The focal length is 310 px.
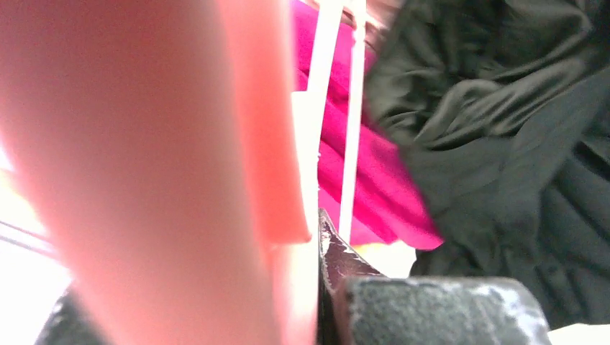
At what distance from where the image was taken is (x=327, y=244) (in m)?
0.097

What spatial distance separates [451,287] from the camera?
34 millimetres

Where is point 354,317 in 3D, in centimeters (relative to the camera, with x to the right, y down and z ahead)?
(0.5, 1.5, 3.2)

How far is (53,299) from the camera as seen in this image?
1.668 feet

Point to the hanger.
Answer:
(144, 180)

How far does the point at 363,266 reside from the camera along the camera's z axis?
8.0 cm

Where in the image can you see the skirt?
(504, 144)

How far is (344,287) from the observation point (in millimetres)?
35

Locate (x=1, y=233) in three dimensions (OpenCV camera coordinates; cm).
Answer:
(-50.8, 9.8, 50.8)

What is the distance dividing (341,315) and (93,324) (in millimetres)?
27

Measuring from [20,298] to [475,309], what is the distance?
655mm

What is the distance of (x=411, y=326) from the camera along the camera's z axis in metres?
0.031

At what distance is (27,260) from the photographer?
1.715ft

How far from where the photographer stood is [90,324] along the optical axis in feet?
0.108
